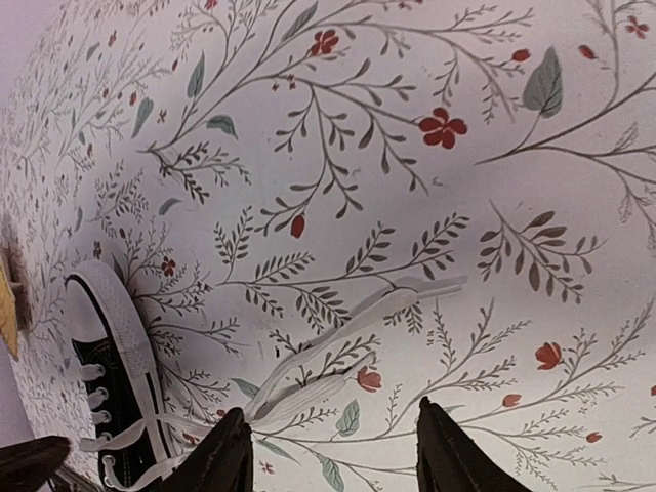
- what's the real distance the spot at pixel x=369, y=50 to the spot at pixel x=472, y=35
Options: 11 millimeters | 23 millimeters | 48 millimeters
- 48 millimeters
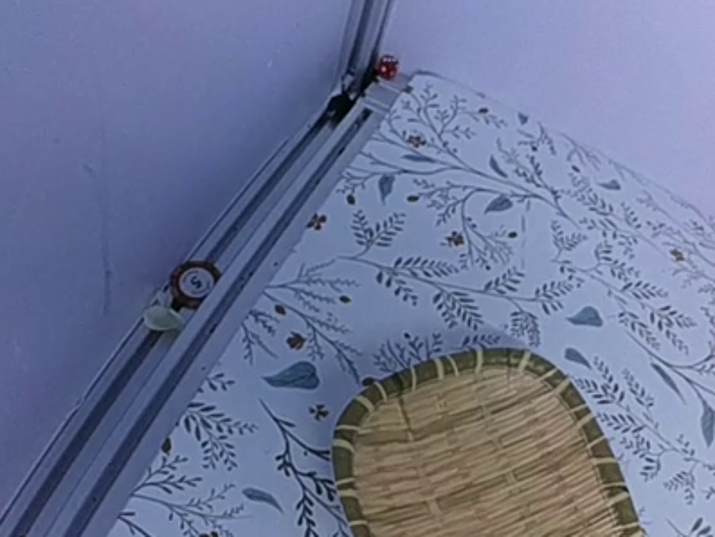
- what's the real distance the spot at pixel x=137, y=339 to the spot at pixel x=620, y=38
Options: 254 millimeters | 1532 millimeters | 462 millimeters | 842 millimeters
- 462 millimeters
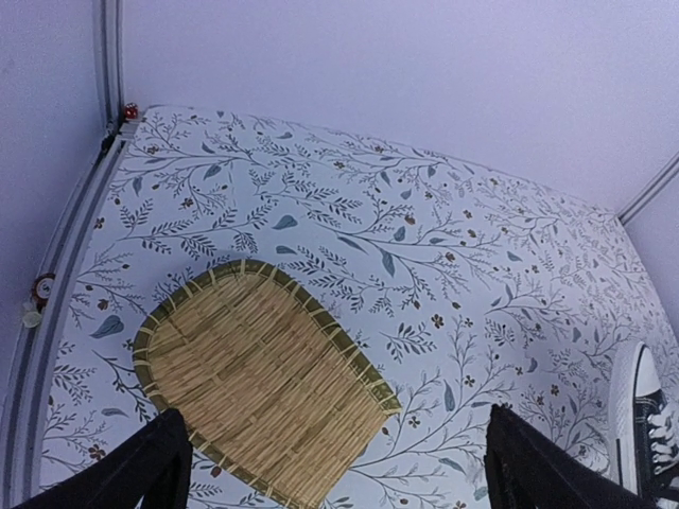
- what's the real distance the spot at pixel x=372, y=35 to the spot at pixel x=88, y=261
Options: 212 millimeters | 448 millimeters
- 448 millimeters
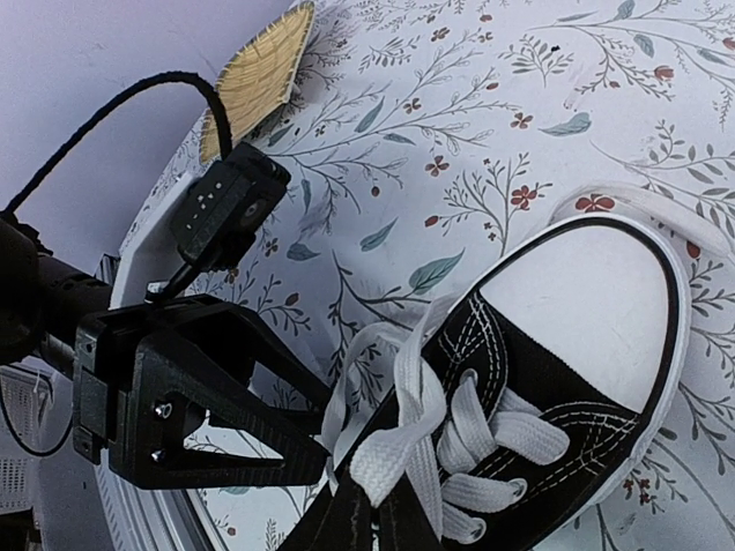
- what's the real distance the spot at pixel x=648, y=518 to the spot at pixel x=681, y=84
Options: 761 millimeters | 386 millimeters | 196 millimeters
- 196 millimeters
